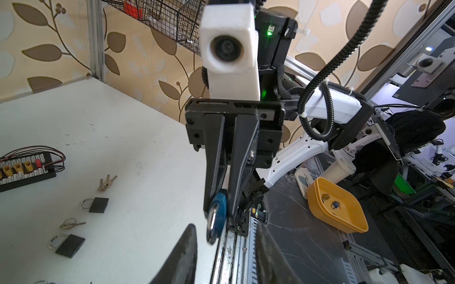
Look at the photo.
the dark padlock at (68, 247) max extent: 6cm
